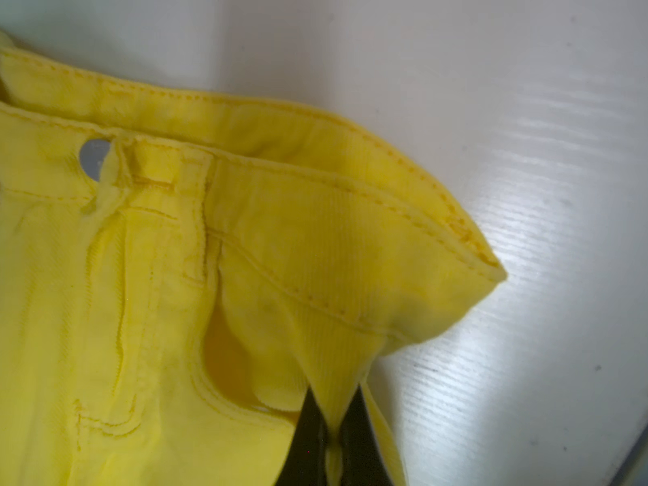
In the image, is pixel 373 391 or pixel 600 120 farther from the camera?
pixel 373 391

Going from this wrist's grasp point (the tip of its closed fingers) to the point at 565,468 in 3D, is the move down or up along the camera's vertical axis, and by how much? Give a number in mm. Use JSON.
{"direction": "down", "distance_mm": 34}

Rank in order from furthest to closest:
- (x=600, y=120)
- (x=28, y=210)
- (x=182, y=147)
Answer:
(x=28, y=210) > (x=182, y=147) > (x=600, y=120)

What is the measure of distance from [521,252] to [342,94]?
0.278 feet

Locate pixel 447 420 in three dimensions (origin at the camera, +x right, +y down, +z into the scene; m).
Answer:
(0.052, 0.070, 0.114)

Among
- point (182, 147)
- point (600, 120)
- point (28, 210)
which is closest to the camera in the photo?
point (600, 120)

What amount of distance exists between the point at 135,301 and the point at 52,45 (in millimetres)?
120

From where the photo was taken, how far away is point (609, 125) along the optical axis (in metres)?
0.08

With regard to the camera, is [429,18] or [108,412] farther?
[108,412]

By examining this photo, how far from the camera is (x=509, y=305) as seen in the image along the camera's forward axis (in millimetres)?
100

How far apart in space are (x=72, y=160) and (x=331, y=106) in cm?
11.6

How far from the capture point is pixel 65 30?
12.6cm

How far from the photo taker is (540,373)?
0.10 metres

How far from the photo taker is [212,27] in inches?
4.29

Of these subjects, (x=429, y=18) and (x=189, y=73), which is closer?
(x=429, y=18)

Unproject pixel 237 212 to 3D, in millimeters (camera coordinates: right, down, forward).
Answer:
(-34, -12, 109)

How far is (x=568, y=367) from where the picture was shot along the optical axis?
99 millimetres

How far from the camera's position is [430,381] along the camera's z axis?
4.45 inches

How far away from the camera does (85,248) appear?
12.4 centimetres

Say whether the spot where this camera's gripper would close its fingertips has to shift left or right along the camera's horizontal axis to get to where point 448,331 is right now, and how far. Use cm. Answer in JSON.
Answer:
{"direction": "right", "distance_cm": 4.8}

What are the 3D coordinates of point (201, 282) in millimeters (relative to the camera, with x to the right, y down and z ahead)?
(-51, 15, 114)

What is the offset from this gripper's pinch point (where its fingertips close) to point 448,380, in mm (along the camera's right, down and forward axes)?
(50, 4, 16)

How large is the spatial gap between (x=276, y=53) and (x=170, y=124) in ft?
0.17

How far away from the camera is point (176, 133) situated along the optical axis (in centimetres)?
11.1

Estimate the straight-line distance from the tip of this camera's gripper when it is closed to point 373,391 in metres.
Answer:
0.04

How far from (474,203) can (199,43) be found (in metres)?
0.12

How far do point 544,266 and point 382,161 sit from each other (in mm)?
67
